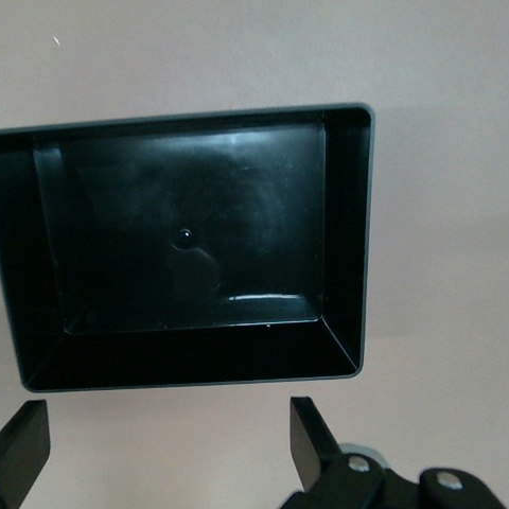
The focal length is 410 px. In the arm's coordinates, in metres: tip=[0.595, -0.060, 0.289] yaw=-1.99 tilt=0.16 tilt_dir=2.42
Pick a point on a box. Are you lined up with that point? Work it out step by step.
Box: pixel (186, 249)
Spot straight below the gripper: (197, 239)
Gap right in the image ≈ -0.012 m
Gap up in the image ≈ -0.012 m
Image right, in the arm's axes = (cos(yaw), sin(yaw)) = (cos(-1.99), sin(-1.99)) = (-0.407, -0.913)
Image up, in the arm's axes = (-sin(yaw), cos(yaw)) = (0.913, -0.407)
Move = gap right × image right + gap up × image up = -0.012 × (-0.407, -0.913) + (-0.012) × (0.913, -0.407) = (-0.006, 0.016) m
Goal = tip + move = (0.595, -0.060) + (-0.006, 0.016) = (0.589, -0.044) m
Length of the move = √((-0.006)² + 0.016²) = 0.017 m
Lined up (within 0.02 m)? 0.017 < 0.02, so yes
